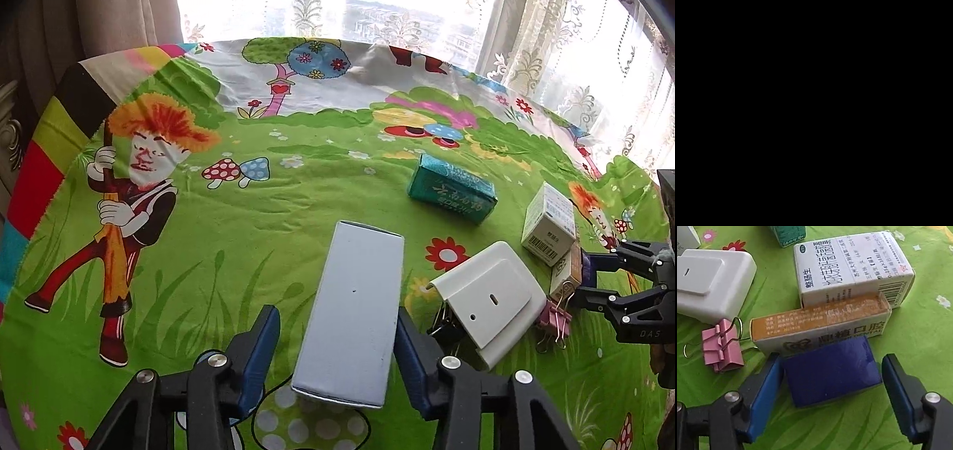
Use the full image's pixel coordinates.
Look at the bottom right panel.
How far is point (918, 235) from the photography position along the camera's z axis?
0.543 ft

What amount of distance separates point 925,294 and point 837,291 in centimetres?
8.2

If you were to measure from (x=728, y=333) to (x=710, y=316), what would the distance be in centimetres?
2.1

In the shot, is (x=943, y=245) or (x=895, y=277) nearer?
(x=895, y=277)

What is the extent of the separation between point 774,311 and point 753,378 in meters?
0.068

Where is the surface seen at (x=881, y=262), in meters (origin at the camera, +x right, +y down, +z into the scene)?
(0.038, -0.043, 0.110)

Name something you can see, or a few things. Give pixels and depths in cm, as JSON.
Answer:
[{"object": "pink binder clip", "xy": [725, 346], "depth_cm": 12.6}, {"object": "white plastic case", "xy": [709, 284], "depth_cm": 13.8}, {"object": "dark blue box", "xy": [832, 371], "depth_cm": 10.7}, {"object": "white medicine box", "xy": [854, 269], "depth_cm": 11.0}]

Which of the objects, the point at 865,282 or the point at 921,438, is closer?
the point at 921,438

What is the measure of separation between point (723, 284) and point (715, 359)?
0.055 m

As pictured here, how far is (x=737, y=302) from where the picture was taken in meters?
0.144

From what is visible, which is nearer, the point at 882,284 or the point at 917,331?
the point at 882,284

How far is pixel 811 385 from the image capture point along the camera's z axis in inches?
4.20

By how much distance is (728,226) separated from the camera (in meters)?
0.199

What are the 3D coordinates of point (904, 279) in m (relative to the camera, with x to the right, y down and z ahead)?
(0.052, -0.033, 0.109)

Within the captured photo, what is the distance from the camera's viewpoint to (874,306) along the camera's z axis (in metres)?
0.112

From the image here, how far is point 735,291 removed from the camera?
0.140 m

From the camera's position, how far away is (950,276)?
14.7 cm

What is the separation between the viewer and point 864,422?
0.120 m
